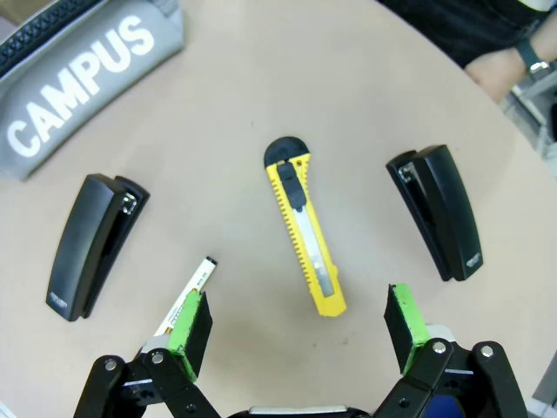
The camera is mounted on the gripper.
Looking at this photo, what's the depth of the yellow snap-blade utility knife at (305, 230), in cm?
24.2 centimeters

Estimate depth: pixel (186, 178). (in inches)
9.6 inches

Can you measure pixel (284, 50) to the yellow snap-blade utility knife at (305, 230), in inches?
6.5 inches

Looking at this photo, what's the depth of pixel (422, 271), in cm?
25.9 centimeters

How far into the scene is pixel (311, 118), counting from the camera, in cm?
25.9 centimeters

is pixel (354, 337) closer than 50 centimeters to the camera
yes

